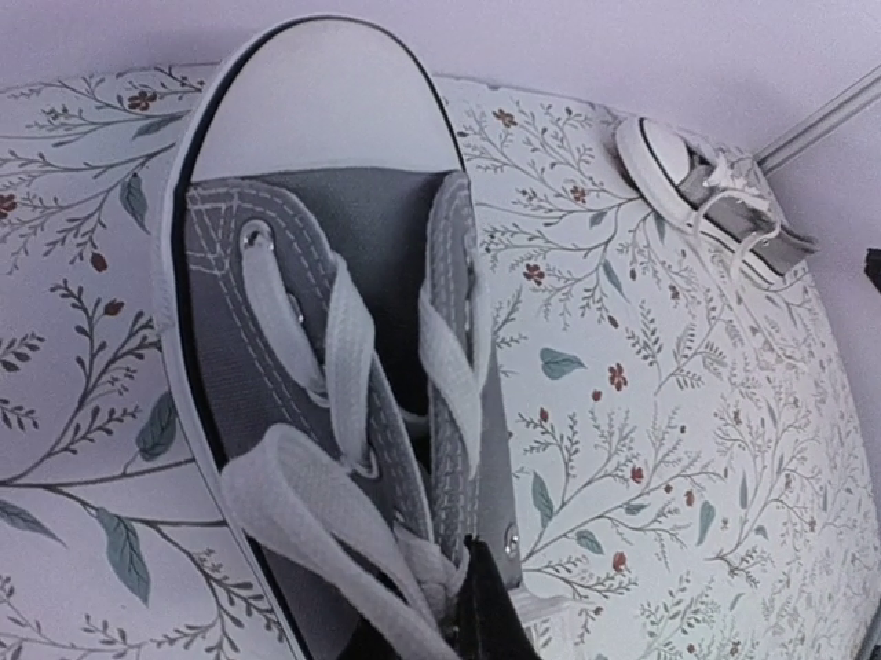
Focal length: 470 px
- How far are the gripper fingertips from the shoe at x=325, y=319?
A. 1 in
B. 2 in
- B. 2 in
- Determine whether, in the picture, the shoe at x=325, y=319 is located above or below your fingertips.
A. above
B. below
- A. above
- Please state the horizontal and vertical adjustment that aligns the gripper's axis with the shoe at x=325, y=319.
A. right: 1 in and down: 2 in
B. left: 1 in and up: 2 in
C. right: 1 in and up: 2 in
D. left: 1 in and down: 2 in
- B. left: 1 in and up: 2 in
